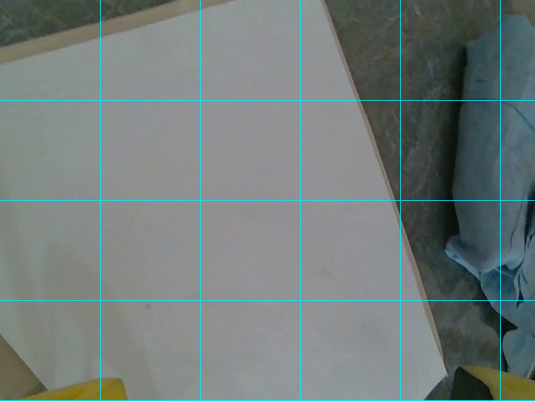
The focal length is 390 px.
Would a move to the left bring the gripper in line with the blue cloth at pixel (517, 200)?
no
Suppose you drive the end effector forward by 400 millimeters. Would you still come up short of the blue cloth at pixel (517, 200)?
no
